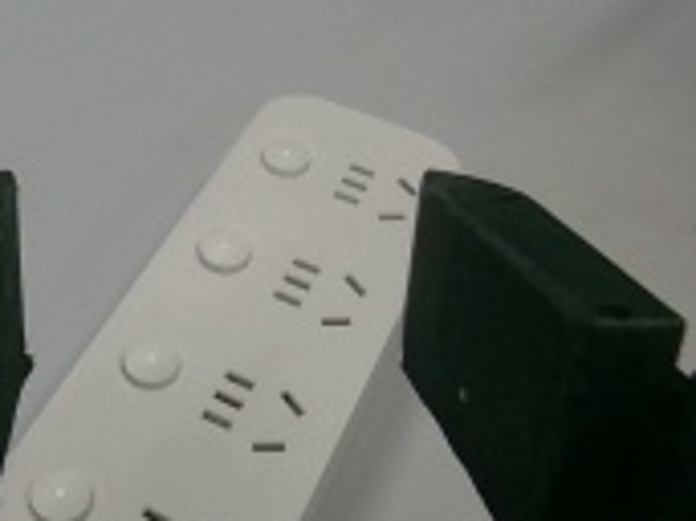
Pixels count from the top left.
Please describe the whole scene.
A white power strip runs diagonally across a plain greyish surface, with a row of round white buttons beside its sockets. A large dark gripper finger covers part of the right side, and a sliver of another dark finger shows at the left edge. Nothing is visibly plugged into the sockets in view.
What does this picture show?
A white power strip with round buttons and several sockets lies on a pale surface, with the dark jaws of a gripper on either side.
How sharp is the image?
Soft and slightly blurry.
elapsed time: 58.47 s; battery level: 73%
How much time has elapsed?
58.47 s
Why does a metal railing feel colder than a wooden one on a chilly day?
Metal conducts heat away from your hand faster than wood does.
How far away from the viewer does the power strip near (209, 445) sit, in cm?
21.5
